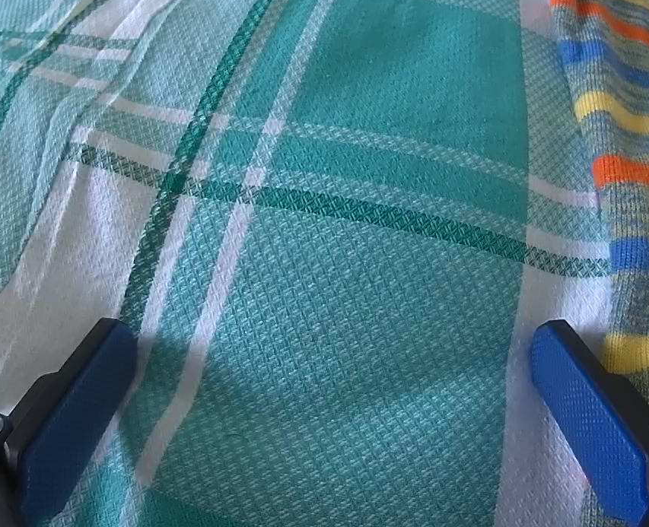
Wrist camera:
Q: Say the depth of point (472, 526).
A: approximately 7.7 centimeters
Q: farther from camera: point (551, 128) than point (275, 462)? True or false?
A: true
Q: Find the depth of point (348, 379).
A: approximately 9.1 centimeters
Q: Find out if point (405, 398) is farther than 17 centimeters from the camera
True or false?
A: false
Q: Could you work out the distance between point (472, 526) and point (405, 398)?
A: approximately 3.0 centimeters
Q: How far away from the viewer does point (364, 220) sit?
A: approximately 10.7 centimeters
